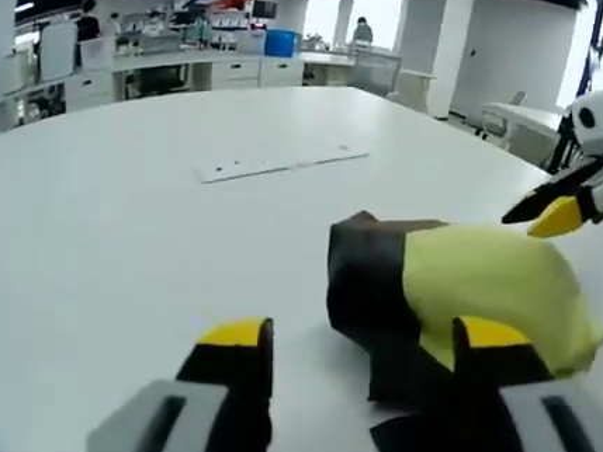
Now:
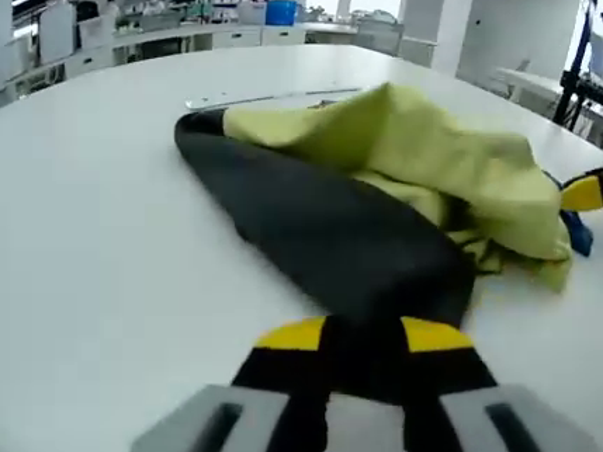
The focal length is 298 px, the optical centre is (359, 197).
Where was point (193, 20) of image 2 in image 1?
[192, 43]
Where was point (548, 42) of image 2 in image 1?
[543, 74]
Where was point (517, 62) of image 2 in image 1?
[512, 94]
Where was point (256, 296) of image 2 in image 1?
[309, 411]
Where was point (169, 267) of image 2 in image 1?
hidden
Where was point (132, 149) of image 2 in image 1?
[151, 234]
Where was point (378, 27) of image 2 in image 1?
[376, 59]
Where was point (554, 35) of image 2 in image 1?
[548, 66]
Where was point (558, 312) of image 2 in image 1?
hidden
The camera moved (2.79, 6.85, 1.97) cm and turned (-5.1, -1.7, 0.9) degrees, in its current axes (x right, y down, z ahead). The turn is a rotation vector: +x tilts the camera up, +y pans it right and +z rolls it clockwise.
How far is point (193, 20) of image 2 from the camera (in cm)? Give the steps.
Same point in image 1: (192, 43)
Lens distortion: too large to triangulate
Depth ≈ 405.1 cm
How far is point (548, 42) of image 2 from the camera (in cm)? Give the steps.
Same point in image 1: (543, 74)
Lens distortion: too large to triangulate
Depth ≈ 342.7 cm
